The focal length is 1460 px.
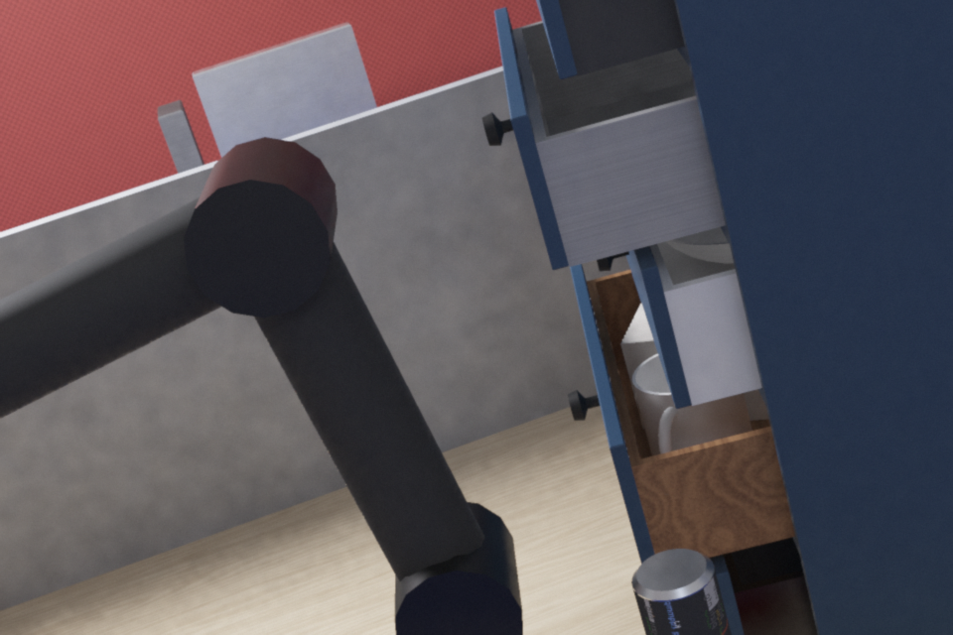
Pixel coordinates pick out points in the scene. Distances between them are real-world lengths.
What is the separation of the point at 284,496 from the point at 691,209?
828 mm

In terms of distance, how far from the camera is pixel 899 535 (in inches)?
42.77

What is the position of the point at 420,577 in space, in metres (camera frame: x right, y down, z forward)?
(-0.039, 0.183, 1.023)

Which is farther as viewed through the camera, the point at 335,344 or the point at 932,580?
the point at 932,580

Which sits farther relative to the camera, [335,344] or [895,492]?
[895,492]

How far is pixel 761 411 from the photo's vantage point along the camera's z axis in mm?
1275

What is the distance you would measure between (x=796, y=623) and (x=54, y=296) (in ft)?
2.018

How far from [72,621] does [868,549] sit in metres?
0.905

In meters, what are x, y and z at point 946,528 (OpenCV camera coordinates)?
(0.350, 0.157, 1.085)

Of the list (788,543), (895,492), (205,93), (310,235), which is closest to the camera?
(310,235)

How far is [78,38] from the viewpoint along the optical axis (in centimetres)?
381.0

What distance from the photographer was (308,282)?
0.928 metres

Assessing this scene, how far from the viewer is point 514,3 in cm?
406.8

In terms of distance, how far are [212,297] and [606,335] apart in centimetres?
47.6

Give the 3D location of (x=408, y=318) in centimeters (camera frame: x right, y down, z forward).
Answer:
(-7.7, 0.2, 165.3)

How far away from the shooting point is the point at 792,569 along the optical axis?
4.236ft

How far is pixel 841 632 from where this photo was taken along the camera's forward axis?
3.671 feet

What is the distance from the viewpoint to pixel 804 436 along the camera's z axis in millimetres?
1053

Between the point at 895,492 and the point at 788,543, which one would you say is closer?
the point at 895,492

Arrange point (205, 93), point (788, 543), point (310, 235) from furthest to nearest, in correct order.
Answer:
point (205, 93) → point (788, 543) → point (310, 235)

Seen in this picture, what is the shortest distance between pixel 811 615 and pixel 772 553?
183 mm

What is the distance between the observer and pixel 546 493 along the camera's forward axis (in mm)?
1563

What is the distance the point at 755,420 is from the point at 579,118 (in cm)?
31.9
